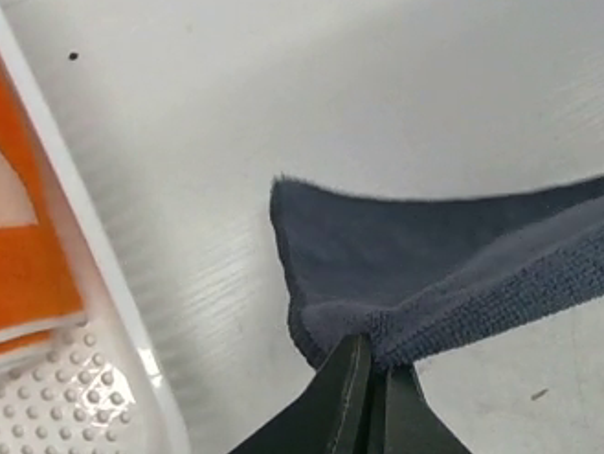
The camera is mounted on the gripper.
Estimate the distance from the camera to the spot at pixel (274, 249).
A: 0.21 meters
B: 0.10 meters
C: 0.44 meters
Answer: C
Estimate the distance from the camera to the spot at pixel (78, 45).
A: 0.45 meters
B: 0.22 meters
Answer: A
Estimate the distance from the camera to the spot at pixel (393, 333).
A: 0.14 meters
B: 0.22 meters
C: 0.52 meters
D: 0.34 meters
Answer: A
Estimate the distance from the camera to the spot at pixel (476, 63).
A: 0.15 meters
B: 0.46 meters
C: 0.81 meters
D: 0.26 meters
Answer: B
Estimate the distance from the camera to the spot at pixel (223, 35).
A: 0.45 meters
B: 0.79 meters
Answer: A
